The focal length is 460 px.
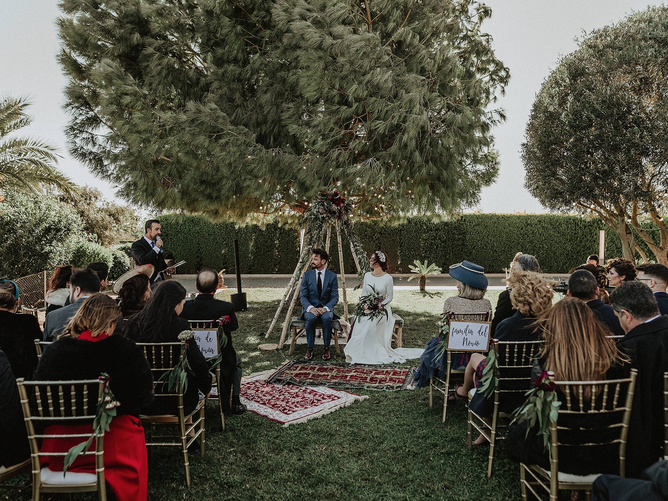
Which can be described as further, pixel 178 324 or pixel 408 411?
pixel 408 411

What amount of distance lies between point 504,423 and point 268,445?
2186mm

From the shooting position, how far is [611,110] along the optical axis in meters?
9.66

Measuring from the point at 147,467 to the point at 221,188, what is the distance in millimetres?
5708

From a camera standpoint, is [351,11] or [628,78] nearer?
[351,11]

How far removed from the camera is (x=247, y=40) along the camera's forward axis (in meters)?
8.17

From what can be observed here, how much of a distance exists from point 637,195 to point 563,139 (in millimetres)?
1925

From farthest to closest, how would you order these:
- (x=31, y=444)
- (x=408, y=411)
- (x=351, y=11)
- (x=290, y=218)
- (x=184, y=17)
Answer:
(x=290, y=218) → (x=184, y=17) → (x=351, y=11) → (x=408, y=411) → (x=31, y=444)

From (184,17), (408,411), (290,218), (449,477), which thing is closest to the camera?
(449,477)

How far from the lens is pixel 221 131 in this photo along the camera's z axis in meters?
7.55

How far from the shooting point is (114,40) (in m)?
8.41

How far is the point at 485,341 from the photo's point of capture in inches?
174

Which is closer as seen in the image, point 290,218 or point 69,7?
point 69,7

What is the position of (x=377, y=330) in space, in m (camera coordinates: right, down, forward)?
(0.67, 1.21, 7.00)

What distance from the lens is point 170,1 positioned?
847 cm

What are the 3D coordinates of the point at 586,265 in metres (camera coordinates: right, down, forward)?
(3.18, 0.19, 5.80)

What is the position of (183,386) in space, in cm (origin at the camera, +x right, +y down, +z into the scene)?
(-111, 101, 337)

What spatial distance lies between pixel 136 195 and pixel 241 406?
5568 millimetres

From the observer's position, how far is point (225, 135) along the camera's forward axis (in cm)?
748

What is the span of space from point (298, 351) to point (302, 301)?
36.0 inches

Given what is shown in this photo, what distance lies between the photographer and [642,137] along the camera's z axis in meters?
9.41

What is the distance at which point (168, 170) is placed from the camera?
8.42 m

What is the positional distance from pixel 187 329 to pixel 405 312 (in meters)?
7.70
